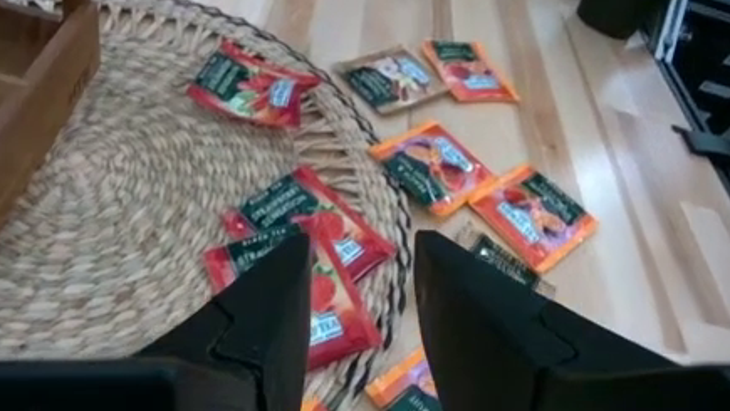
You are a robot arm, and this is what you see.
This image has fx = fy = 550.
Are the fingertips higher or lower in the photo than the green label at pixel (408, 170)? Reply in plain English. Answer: The fingertips are lower in the photo.
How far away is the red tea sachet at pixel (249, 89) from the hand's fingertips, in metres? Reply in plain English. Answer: The straight-line distance between the gripper tips and the red tea sachet at pixel (249, 89) is 0.269 m.
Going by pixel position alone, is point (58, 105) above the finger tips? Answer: Yes.
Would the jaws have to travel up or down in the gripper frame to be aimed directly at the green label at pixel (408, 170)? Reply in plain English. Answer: To aim directly at the green label at pixel (408, 170), the end effector must shift, in its own frame, down.
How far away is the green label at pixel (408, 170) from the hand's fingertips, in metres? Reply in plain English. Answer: The straight-line distance between the gripper tips and the green label at pixel (408, 170) is 0.253 m.
